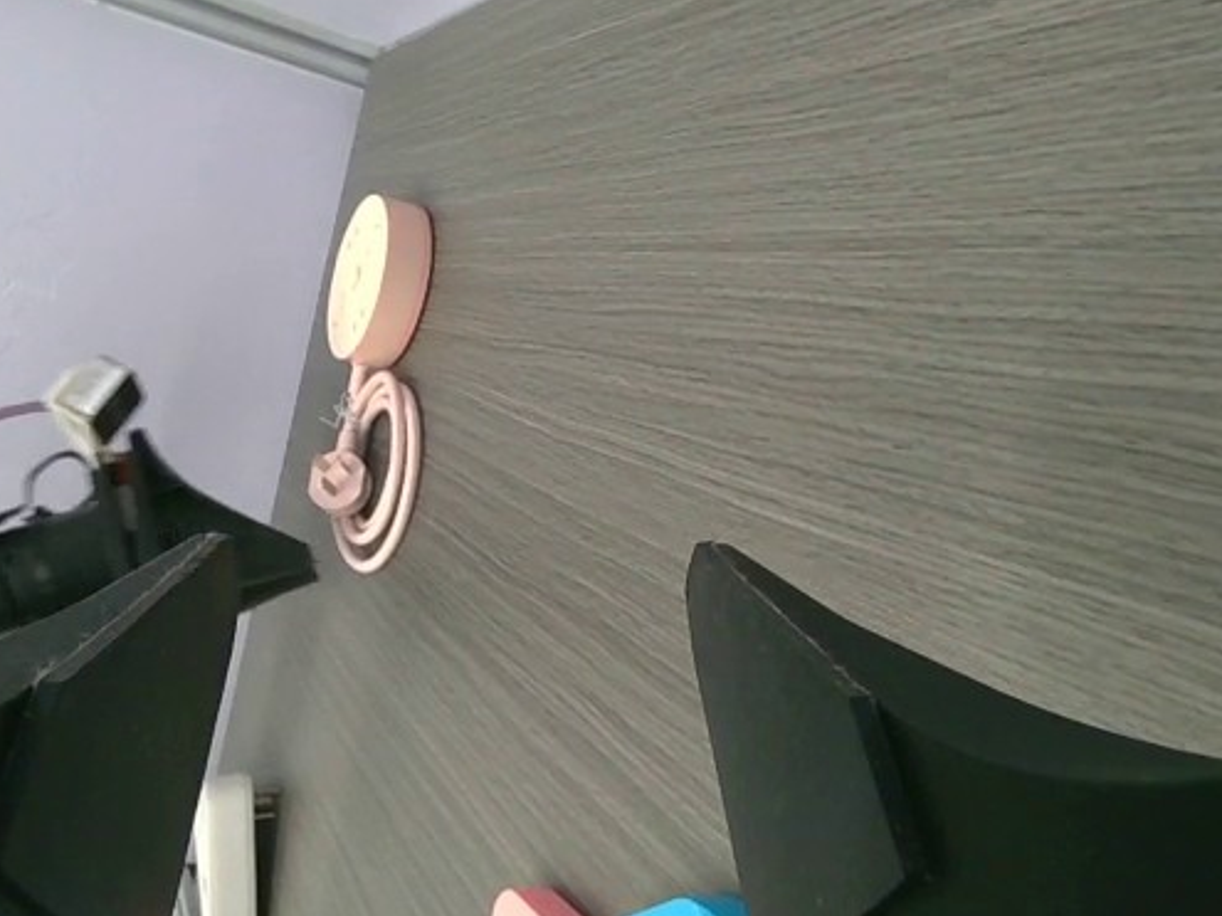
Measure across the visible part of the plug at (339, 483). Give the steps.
Real size ~ 3.8 cm
Edge pixels: (339, 450), (339, 514)
Size in pixels = 514 - 450 = 64 px
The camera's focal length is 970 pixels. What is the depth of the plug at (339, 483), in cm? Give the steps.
Depth = focal length * real size / size in pixels = 970 * 3.8 / 64 = 57.6 cm
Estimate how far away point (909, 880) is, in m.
0.07
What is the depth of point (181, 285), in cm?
76.2
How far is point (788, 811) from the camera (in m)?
0.10
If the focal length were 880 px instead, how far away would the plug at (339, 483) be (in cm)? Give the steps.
Depth = focal length * real size / size in pixels = 880 * 3.8 / 64 = 52.2 cm
